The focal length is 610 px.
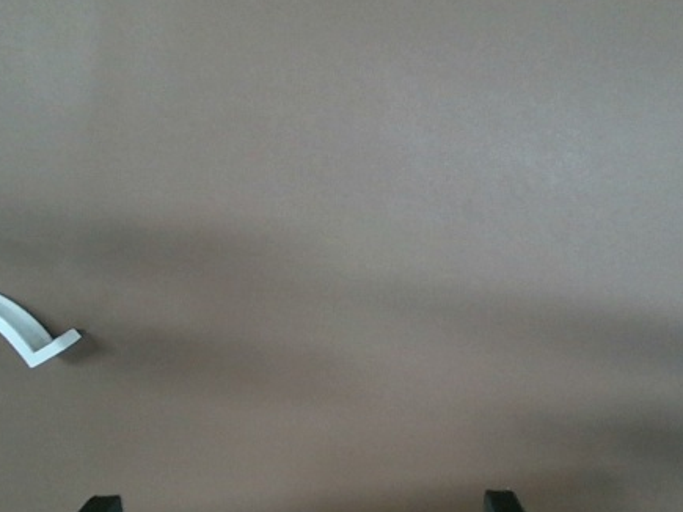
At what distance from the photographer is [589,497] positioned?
419mm

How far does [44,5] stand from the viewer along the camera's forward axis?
0.36m

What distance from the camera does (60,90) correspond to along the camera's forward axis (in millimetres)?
366

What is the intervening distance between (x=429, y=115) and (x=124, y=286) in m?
0.22

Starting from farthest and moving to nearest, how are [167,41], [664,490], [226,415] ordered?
[664,490]
[226,415]
[167,41]

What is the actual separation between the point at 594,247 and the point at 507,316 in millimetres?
73

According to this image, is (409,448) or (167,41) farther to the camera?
(409,448)

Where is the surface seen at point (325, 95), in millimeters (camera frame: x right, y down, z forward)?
(-10, -99, 377)

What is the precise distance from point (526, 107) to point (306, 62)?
0.14 m

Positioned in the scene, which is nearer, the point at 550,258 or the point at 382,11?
the point at 382,11

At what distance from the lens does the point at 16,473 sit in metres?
0.39

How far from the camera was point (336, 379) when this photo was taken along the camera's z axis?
1.304 ft

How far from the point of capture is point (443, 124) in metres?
0.38

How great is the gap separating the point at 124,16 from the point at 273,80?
0.311ft

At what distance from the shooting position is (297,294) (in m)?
0.39

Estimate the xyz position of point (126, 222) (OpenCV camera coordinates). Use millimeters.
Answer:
(-133, -21, 377)

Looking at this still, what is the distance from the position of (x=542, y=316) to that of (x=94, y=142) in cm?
30.5

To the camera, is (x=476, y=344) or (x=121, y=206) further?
(x=476, y=344)

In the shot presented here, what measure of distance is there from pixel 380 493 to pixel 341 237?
0.18 meters

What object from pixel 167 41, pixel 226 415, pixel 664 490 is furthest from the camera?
pixel 664 490

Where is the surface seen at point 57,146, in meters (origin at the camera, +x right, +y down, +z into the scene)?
(-0.172, -0.066, 0.369)

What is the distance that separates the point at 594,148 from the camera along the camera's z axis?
0.39m

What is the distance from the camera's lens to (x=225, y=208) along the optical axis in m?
0.38
